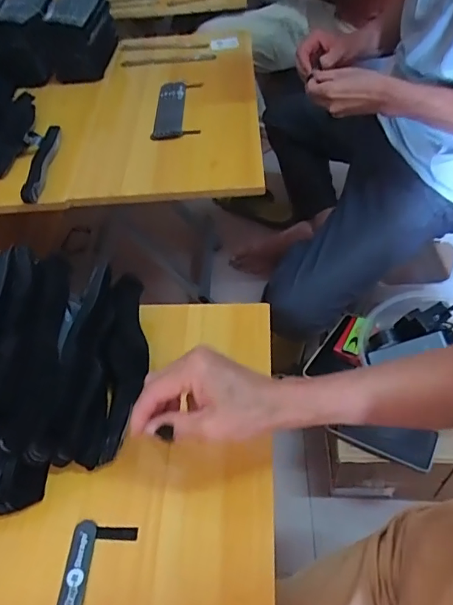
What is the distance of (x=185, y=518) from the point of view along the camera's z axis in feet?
1.309

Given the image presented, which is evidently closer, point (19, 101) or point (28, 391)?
point (28, 391)

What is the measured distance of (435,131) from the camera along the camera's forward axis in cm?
77.9

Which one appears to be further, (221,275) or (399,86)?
(221,275)

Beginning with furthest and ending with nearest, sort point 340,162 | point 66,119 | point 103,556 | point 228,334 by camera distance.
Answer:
point 340,162 > point 66,119 > point 228,334 > point 103,556

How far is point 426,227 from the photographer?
2.762 ft

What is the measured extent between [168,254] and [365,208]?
0.542 metres

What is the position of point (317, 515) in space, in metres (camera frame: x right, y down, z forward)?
(0.167, 0.391, 0.865)

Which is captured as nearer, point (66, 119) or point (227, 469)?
point (227, 469)

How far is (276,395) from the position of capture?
0.347 metres

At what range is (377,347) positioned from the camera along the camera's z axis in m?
0.801

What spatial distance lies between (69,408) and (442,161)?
71.6 cm

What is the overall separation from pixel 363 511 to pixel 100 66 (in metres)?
1.001

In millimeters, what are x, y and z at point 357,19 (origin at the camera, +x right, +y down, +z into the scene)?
(392, -843, 1406)

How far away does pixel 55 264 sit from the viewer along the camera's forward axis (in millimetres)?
507

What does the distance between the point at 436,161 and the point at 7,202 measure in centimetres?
69.9

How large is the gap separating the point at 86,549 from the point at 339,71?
0.760m

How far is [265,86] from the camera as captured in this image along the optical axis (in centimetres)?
144.1

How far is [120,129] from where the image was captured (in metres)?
1.018

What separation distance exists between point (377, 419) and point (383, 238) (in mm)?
555

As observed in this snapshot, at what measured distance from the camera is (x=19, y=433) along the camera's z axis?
394 mm

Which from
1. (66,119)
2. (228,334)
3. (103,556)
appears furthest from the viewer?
(66,119)

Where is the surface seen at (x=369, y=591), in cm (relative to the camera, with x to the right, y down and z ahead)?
(13.1, 26.4, 43.0)
